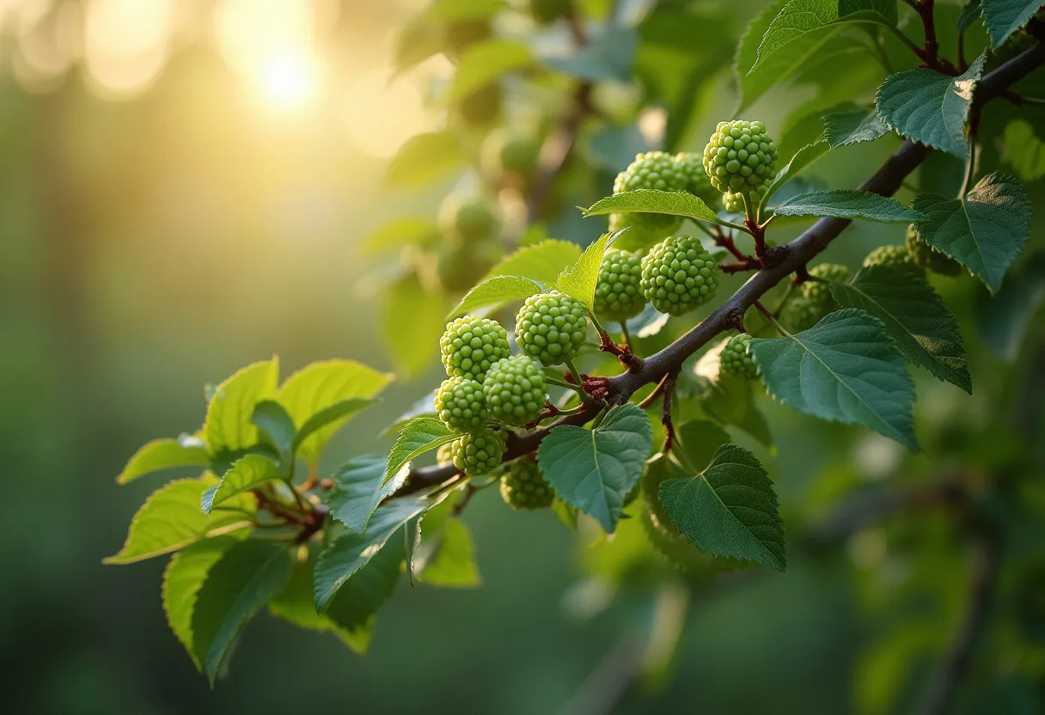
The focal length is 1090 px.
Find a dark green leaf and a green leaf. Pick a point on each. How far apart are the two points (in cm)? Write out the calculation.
Dark green leaf: at (598, 462), depth ≈ 20.0 cm
Green leaf: at (842, 373), depth ≈ 20.0 cm
Offset across the image ≈ 4.8 cm
Depth offset = 20.0 - 20.0 = 0.0 cm
Distance = √(offset across the image² + depth offset²) = √(4.8² + 0.0²) = 4.8 cm
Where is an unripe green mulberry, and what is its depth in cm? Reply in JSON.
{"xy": [678, 275], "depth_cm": 22.1}
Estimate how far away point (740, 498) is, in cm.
22.1
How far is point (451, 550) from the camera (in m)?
0.296
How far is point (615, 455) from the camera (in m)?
0.200
